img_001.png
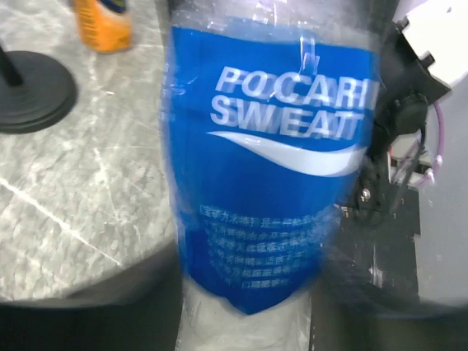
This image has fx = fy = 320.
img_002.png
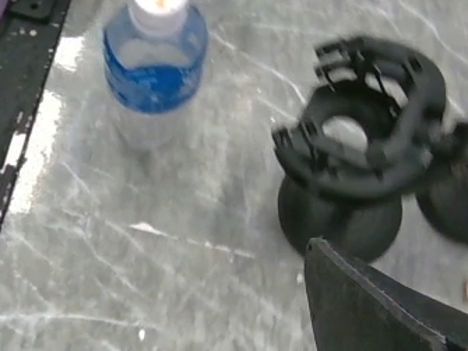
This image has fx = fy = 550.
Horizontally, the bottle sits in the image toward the left.
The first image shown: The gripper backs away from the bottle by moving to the right.
